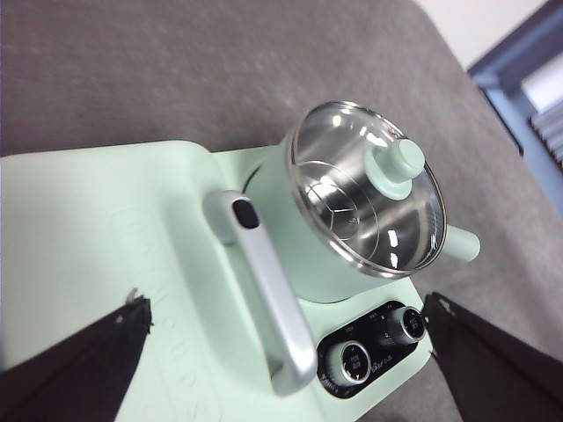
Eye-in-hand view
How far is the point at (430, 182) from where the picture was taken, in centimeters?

Estimated at 35.6 centimeters.

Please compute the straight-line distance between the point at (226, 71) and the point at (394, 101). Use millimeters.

Straight line: 317 millimeters.

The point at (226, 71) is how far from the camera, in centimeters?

50.6 centimeters or so.

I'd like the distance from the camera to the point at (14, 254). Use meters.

0.227 meters or so.

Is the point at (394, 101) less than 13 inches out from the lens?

No.

